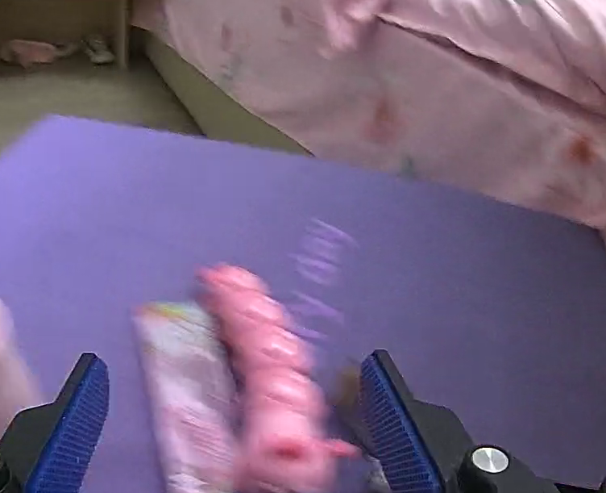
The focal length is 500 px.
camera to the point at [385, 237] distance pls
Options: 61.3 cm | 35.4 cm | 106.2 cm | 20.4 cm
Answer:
35.4 cm
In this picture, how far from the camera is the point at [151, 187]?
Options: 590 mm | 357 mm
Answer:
357 mm
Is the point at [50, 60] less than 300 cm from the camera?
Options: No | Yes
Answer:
Yes
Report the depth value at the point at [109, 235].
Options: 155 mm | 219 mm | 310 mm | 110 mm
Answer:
310 mm
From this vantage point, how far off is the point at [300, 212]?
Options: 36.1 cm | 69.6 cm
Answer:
36.1 cm
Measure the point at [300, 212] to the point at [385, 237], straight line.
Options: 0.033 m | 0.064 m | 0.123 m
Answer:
0.064 m
